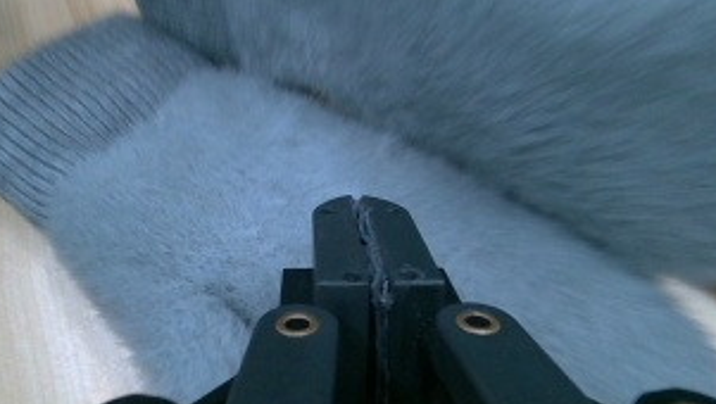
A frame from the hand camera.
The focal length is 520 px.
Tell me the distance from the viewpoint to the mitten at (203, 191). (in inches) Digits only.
6.8
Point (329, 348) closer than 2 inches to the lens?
No.
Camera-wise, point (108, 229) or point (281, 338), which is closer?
point (281, 338)
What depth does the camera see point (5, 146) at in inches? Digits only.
6.9
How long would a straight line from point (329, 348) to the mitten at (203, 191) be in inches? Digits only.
4.8
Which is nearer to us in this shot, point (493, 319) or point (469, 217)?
point (493, 319)
